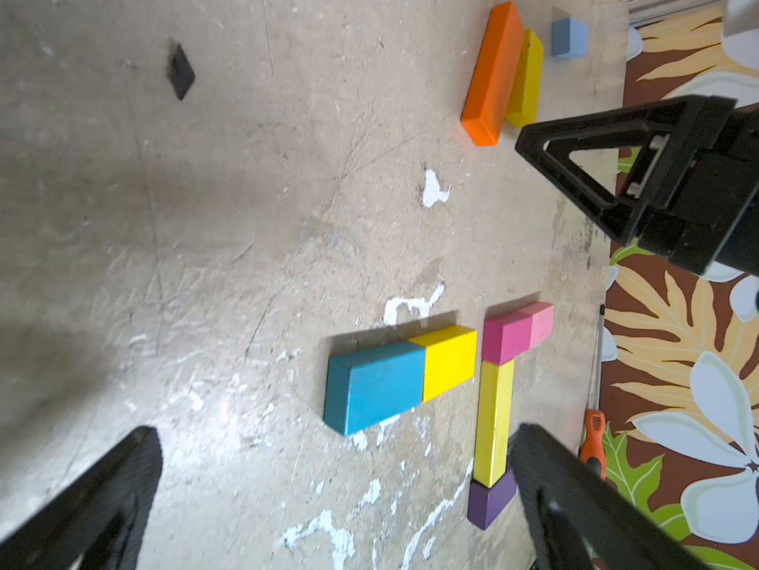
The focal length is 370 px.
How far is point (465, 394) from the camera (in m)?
0.27
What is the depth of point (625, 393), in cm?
64.1
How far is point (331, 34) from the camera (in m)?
0.16
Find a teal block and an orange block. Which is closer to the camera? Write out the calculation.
Teal block: at (373, 389), depth ~ 17.1 cm
Orange block: at (505, 32), depth ~ 24.4 cm
Compare the depths: 17.1 < 24.4
Closer to the camera: teal block
